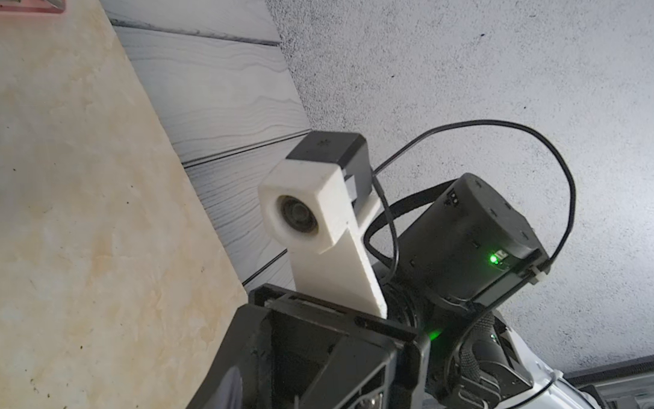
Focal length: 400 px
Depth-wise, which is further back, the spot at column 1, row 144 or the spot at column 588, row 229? The spot at column 588, row 229.
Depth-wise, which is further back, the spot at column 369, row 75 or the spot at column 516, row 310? The spot at column 516, row 310.
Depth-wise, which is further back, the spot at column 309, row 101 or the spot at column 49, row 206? The spot at column 309, row 101.
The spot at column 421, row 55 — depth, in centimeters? About 59cm.
